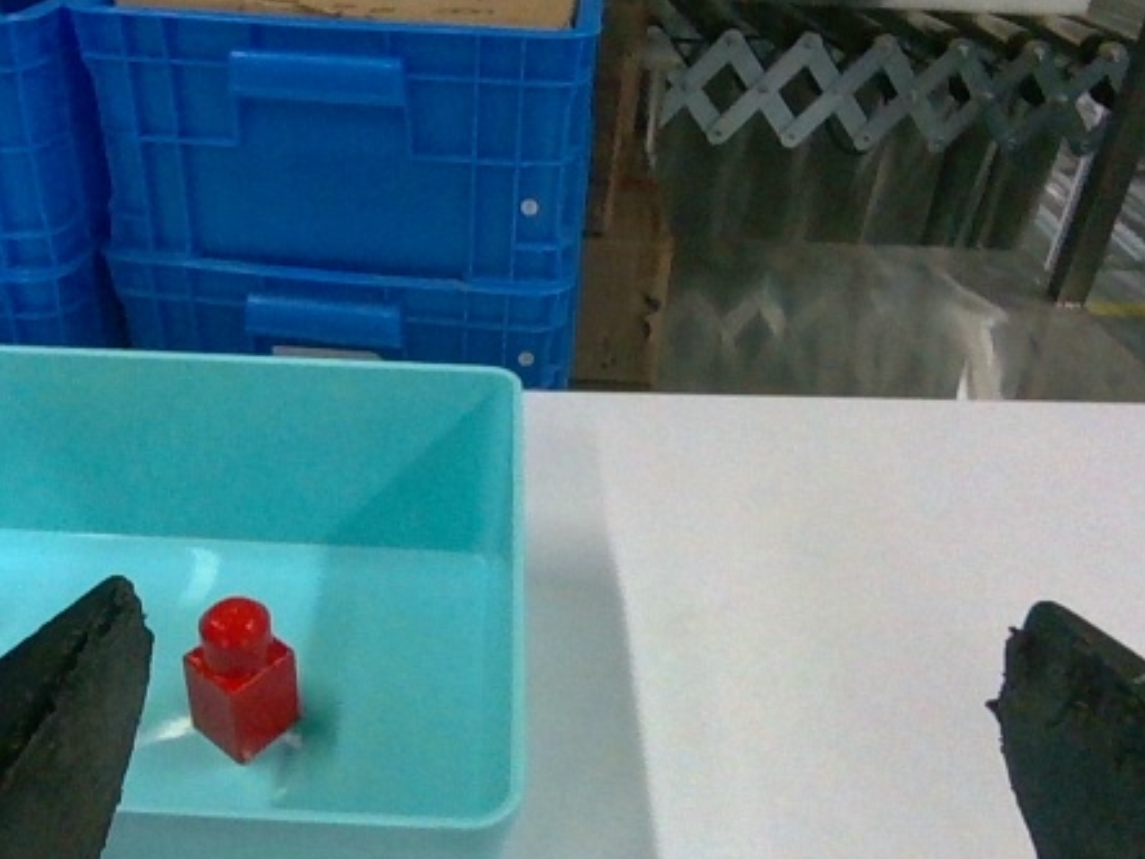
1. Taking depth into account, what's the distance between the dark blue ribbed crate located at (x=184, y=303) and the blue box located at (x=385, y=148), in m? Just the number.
0.179
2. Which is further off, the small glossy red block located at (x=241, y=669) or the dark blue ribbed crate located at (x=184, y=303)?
dark blue ribbed crate
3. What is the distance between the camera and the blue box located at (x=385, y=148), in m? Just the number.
0.630
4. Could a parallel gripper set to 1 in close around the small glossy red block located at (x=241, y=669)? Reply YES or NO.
NO
